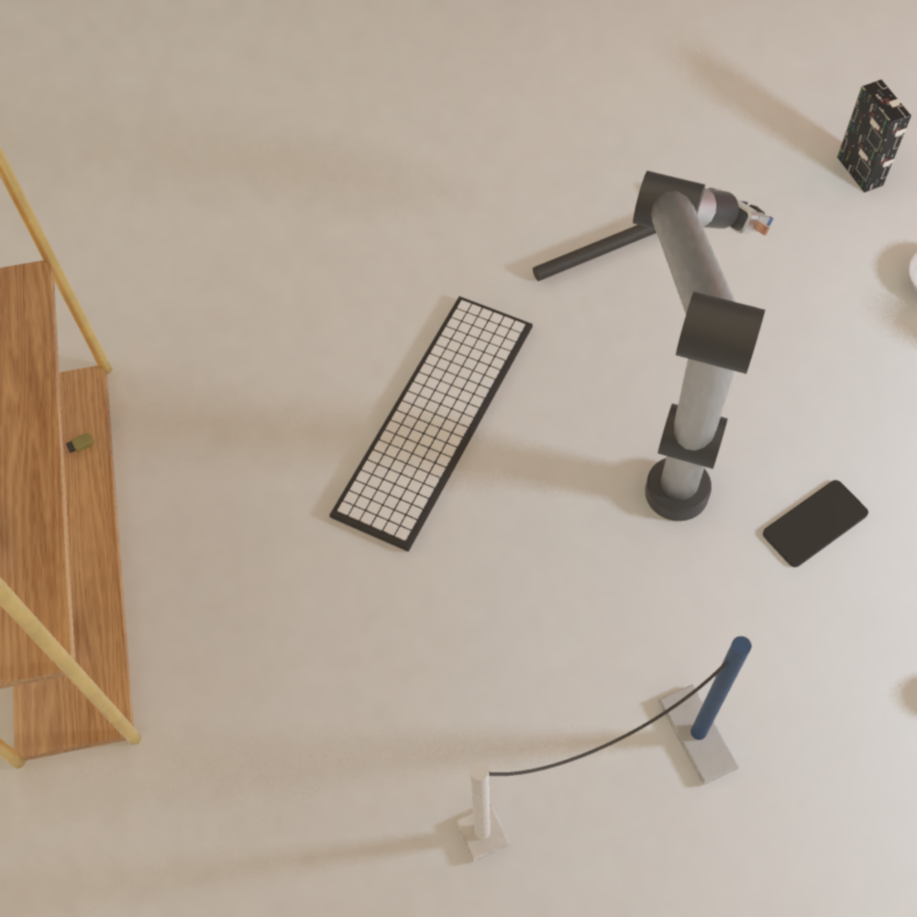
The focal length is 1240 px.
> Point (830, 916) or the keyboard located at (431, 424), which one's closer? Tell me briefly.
Point (830, 916), it seems.
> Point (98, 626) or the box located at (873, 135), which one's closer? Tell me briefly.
Point (98, 626), it seems.
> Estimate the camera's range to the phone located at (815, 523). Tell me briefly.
Roughly 1.79 meters.
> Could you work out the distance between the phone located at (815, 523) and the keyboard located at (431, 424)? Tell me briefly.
Best guess: 0.58 meters.
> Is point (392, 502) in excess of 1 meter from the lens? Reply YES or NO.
YES.
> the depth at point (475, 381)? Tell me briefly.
Around 1.91 meters.
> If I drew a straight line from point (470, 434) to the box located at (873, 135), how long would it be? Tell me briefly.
0.82 meters
